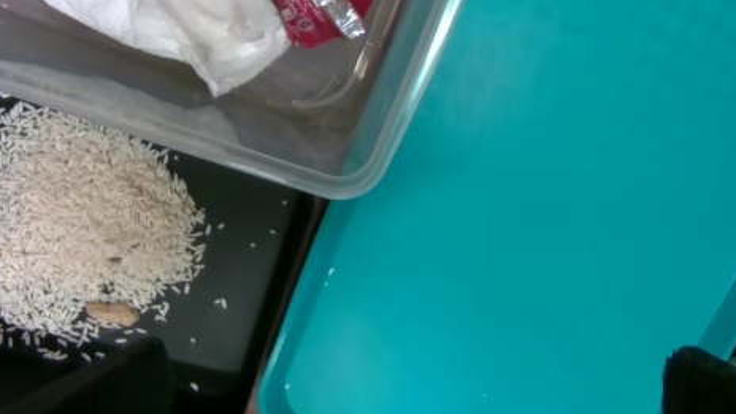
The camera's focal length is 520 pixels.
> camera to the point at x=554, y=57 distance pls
The point at x=554, y=57 sits about 11.7 in away.
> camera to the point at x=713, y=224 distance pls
The point at x=713, y=224 sits about 13.1 in away.
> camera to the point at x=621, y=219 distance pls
The point at x=621, y=219 sits about 12.9 in away.
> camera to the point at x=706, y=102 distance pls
The point at x=706, y=102 sits about 12.1 in away.
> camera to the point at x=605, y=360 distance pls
The point at x=605, y=360 sits about 14.2 in away.
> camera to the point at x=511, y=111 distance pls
The point at x=511, y=111 sits about 12.0 in away.
